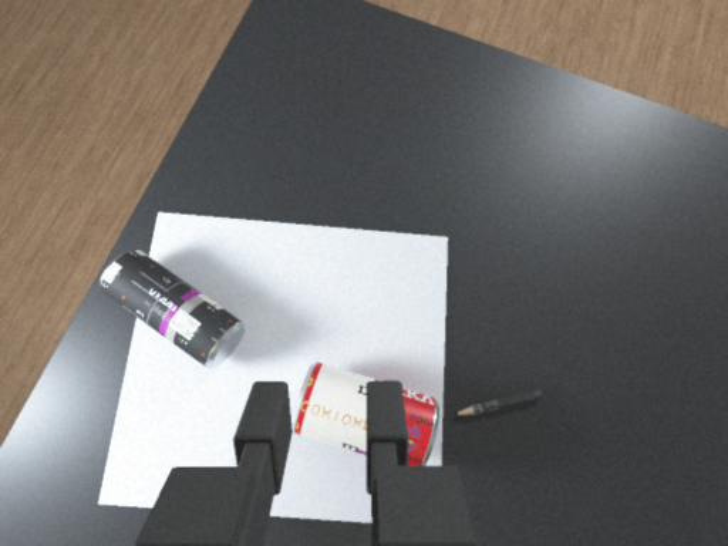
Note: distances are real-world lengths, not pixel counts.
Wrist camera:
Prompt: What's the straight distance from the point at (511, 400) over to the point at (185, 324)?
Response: 0.319 m

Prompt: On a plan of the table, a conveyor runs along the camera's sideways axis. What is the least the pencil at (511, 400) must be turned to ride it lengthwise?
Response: 13 degrees

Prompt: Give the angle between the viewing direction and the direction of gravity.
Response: 15 degrees

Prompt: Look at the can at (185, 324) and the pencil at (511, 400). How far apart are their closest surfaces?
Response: 0.221 m

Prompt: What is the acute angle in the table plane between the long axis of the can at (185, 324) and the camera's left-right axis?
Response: 34 degrees

